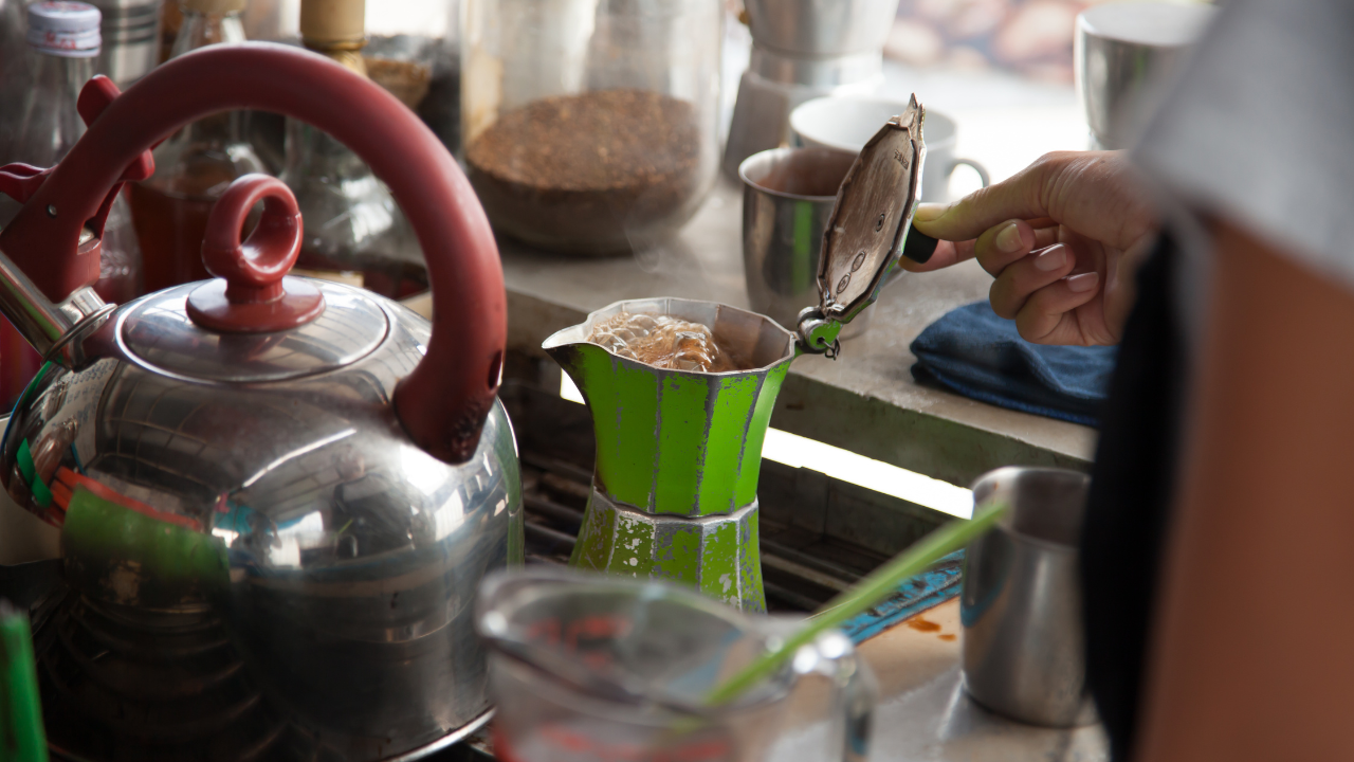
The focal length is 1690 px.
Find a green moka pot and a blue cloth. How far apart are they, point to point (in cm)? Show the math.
Green moka pot: pixel (725, 414), depth ≈ 76.8 cm
Blue cloth: pixel (1011, 366), depth ≈ 103.1 cm
Offset in the image plane ≈ 18.4 cm
Depth offset = 103.1 − 76.8 = 26.3 cm
Distance = √(offset in the image plane² + depth offset²) = √(18.4² + 26.3²) = 32.1 cm
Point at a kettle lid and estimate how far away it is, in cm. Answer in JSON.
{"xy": [254, 303], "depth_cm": 70.7}
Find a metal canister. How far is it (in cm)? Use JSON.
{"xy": [1028, 599], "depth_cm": 70.3}
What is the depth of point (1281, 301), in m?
0.45
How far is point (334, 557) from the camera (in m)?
0.67
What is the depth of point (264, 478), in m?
0.66
